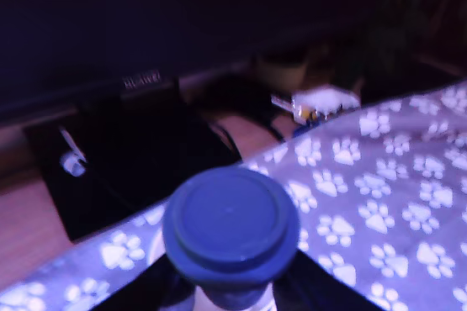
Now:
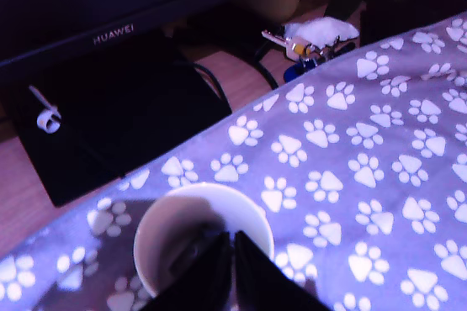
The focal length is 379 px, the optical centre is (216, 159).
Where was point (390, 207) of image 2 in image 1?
[404, 251]
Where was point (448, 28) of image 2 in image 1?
[442, 98]
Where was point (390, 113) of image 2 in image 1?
[396, 169]
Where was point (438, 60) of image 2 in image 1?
[436, 120]
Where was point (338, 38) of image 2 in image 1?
[341, 106]
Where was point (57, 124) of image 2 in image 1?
[83, 169]
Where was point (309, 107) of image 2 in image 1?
[317, 161]
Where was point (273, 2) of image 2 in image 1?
[281, 75]
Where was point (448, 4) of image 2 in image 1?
[439, 80]
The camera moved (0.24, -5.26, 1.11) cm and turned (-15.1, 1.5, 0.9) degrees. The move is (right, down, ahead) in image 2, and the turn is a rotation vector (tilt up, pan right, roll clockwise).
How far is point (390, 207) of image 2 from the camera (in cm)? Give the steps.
Match in image 1: (404, 251)
Lens distortion: small
With the camera's turn undone = (404, 251) rotated by (15.1, -1.5, -0.9) degrees = (388, 146)
Parallax in y = 146 - 207 = -61 px
Pixels from centre = 146 - 159 = -13 px
Depth = (focal length × move down - pixels from centre × move ahead) / parallax = (379 × (-5.26) - (-13) × 1.11) / (-61) = (-1993.54 - (-14.43)) / (-61) = -1979.11 / (-61) = 32.4 cm
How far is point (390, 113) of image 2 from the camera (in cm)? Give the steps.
Match in image 1: (396, 169)
Lens distortion: small
With the camera's turn undone = (396, 169) rotated by (15.1, -1.5, -0.9) degrees = (388, 65)
Parallax in y = 65 - 113 = -48 px
Pixels from centre = 65 - 159 = -94 px
Depth = (focal length × move down - pixels from centre × move ahead) / parallax = (379 × (-5.26) - (-94) × 1.11) / (-48) = (-1993.54 - (-104.34)) / (-48) = -1889.2 / (-48) = 39.4 cm
